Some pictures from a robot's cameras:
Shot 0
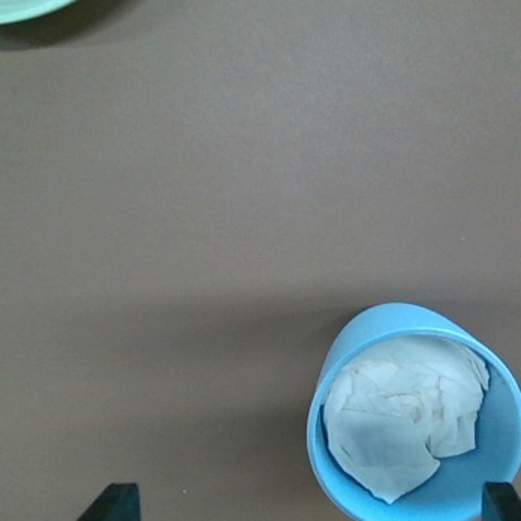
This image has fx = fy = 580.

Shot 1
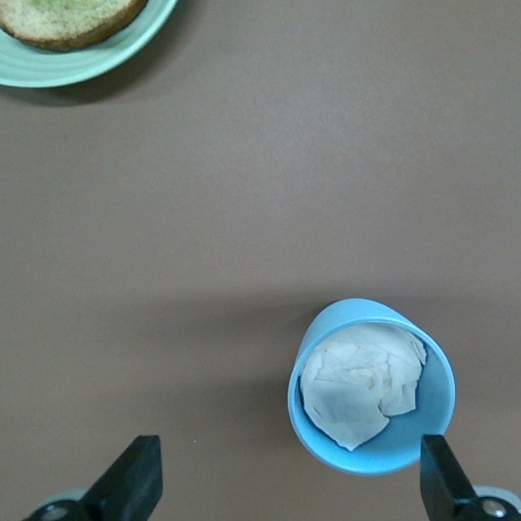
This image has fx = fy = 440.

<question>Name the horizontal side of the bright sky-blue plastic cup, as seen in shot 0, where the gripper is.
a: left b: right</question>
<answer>a: left</answer>
